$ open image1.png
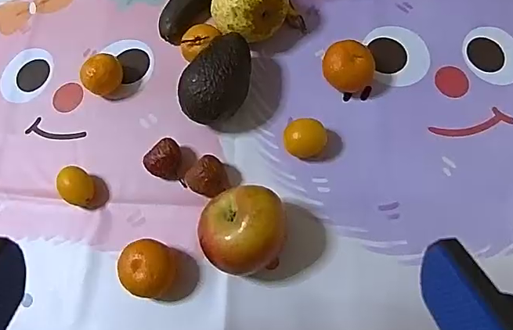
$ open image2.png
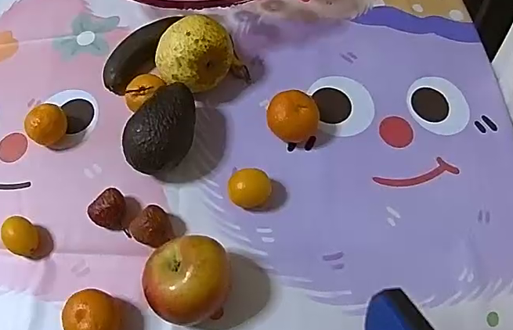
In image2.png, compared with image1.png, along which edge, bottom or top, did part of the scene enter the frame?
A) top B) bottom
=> A
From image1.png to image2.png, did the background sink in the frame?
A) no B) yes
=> B
